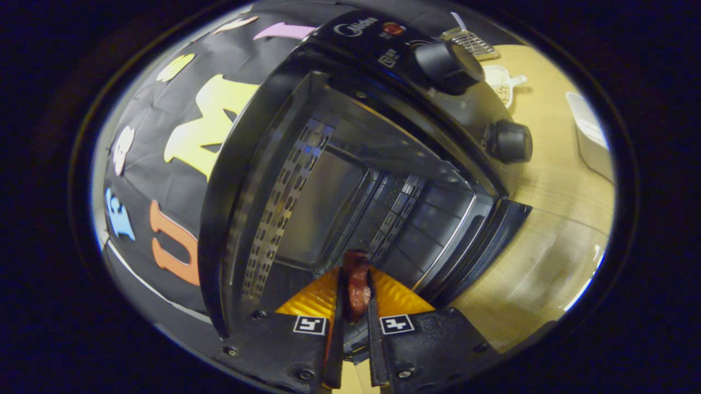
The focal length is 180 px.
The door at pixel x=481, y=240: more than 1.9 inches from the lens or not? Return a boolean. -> True
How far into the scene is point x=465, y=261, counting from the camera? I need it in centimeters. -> 11.3 centimeters
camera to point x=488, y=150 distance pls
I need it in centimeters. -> 7.4 centimeters
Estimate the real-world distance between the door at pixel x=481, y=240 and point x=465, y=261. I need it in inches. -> 0.9 inches
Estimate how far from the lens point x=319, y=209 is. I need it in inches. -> 11.1 inches
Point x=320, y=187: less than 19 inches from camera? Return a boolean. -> True
